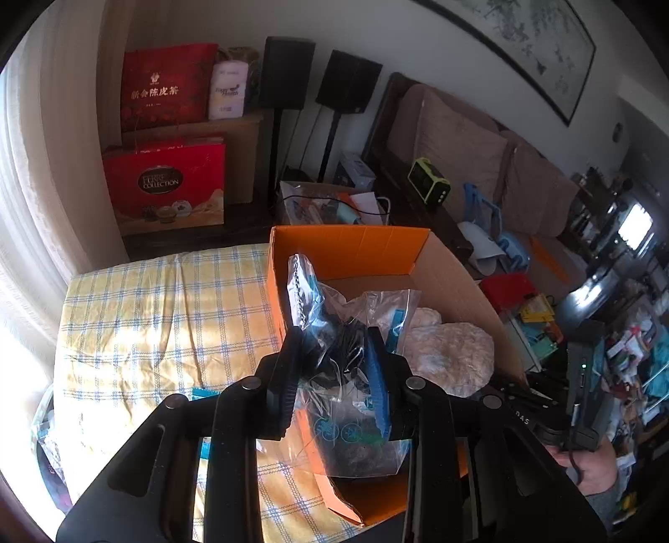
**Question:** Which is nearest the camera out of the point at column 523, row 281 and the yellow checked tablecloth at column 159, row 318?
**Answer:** the yellow checked tablecloth at column 159, row 318

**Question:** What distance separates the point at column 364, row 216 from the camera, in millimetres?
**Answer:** I'd say 830 mm.

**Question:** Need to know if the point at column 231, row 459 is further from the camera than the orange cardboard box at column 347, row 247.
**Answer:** no

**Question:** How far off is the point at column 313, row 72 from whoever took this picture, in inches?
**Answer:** Looks like 29.7 in.

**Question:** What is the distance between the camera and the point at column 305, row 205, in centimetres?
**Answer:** 73.7 cm from the camera.

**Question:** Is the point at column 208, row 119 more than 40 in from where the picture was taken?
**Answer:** no

